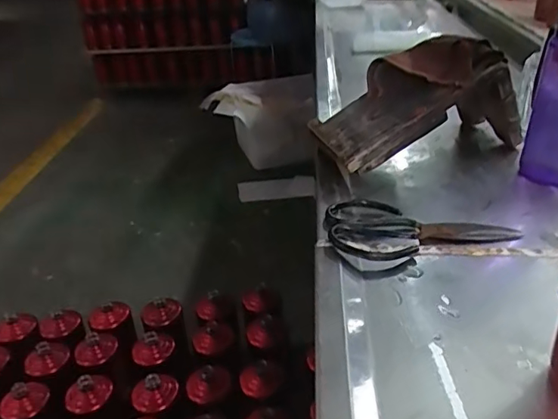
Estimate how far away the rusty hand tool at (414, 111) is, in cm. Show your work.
Edges: (308, 126), (514, 91)
Physical size across the view ≈ 28.9 cm
Apparent size = sqrt((514 - 308)^2 + (126 - 91)^2) = 209 px
Focal length ≈ 530 px
Distance from the camera = focal length * physical size / apparent size = 530 * 28.9 / 209 = 73.3 cm
